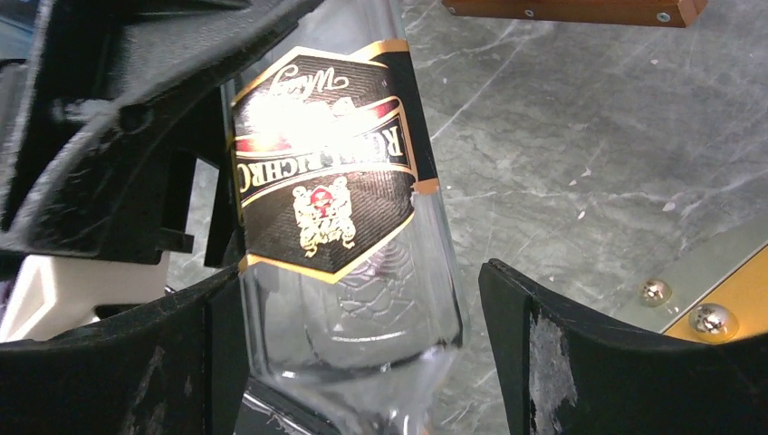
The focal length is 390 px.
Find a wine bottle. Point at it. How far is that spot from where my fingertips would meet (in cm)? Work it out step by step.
Where the fingertips would meet: at (375, 265), depth ≈ 14.9 cm
Wine bottle: at (353, 298), depth ≈ 11.0 cm
Ahead = object depth - fingertip depth = 11.0 - 14.9 = -3.9 cm
Right of the fingertips ≈ -0.5 cm
Down from the fingertips ≈ 0.5 cm
Total distance = √(ahead² + right² + down²) = √((-3.9)² + (-0.5)² + 0.5²) = 4.0 cm
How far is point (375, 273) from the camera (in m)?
0.111
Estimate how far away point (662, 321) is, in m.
0.286
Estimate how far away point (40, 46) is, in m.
0.101
